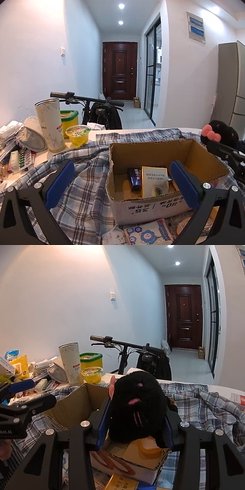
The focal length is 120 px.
Query: Could you check which is nearer to the camera, point <169, 357> or the black plush toy at <139, 403>? Return JSON.
Result: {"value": "black plush toy at <139, 403>"}
Query: Could you check which is nearer to the camera, point <132, 332> or point <148, 306>? Return JSON.
Result: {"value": "point <132, 332>"}
Query: Could you check which is nearer to the camera, point <142, 269> or point <189, 351>? Return JSON.
Result: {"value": "point <142, 269>"}
Query: Could you check which is nearer to the camera, point <169, 356> or point <69, 400>? Return JSON.
Result: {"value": "point <69, 400>"}
